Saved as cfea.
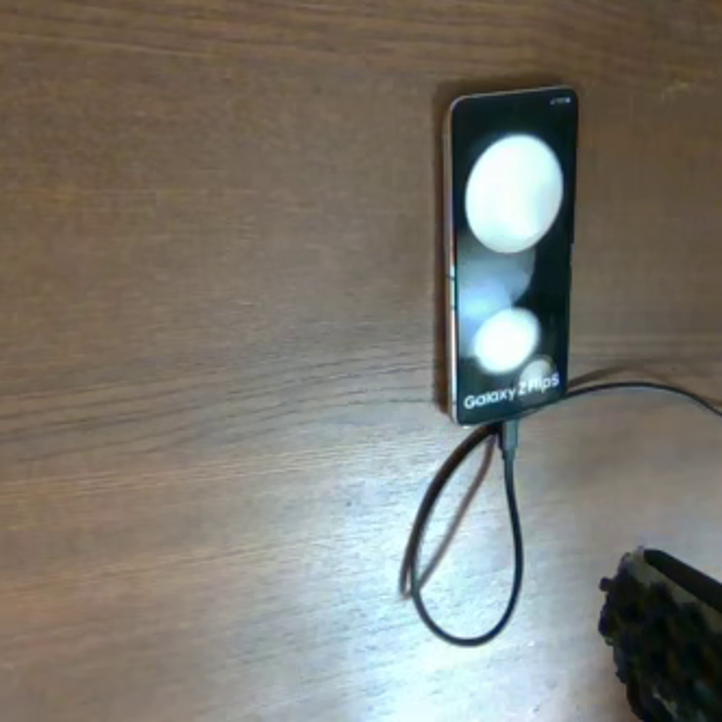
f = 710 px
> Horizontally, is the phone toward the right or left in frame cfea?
Right.
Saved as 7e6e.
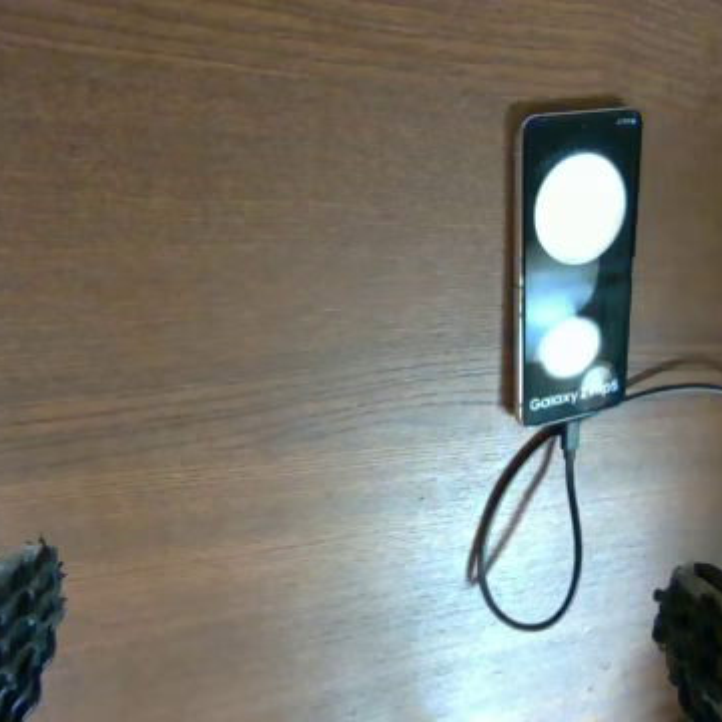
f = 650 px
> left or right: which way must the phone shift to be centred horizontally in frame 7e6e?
Left.
